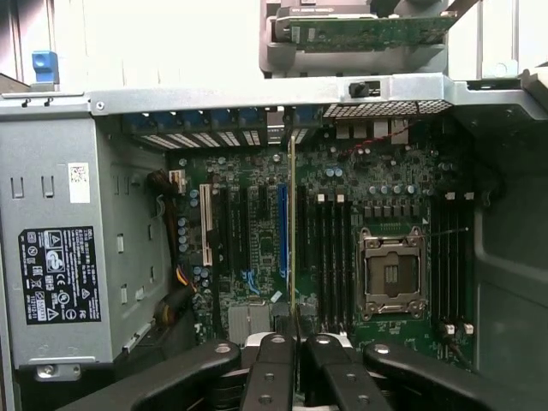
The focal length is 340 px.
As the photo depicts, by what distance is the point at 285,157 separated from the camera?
1.194ft

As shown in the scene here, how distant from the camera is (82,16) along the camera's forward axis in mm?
371

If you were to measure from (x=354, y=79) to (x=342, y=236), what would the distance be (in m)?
0.192

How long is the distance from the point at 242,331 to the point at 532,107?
0.322 metres

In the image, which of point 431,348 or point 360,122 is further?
point 431,348

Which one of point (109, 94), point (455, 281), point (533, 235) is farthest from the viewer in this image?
point (455, 281)

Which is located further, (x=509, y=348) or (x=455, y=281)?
(x=455, y=281)

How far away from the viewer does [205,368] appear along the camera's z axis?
8.9cm

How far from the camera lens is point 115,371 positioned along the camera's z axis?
0.739 feet

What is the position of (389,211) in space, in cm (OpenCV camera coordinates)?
(12.4, 0.1, 35.9)

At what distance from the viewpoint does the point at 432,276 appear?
370 millimetres

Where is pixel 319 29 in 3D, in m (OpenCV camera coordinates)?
(0.043, -0.165, 0.307)

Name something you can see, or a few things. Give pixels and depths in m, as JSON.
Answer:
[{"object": "grey power box", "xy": [51, 153], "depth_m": 0.217}, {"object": "black label", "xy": [57, 273], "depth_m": 0.222}]

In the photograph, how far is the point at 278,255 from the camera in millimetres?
370

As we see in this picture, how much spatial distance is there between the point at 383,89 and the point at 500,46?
0.272 metres

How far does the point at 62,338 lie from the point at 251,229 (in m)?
0.197

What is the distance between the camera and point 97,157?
8.60 inches

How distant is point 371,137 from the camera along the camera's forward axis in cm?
34.8
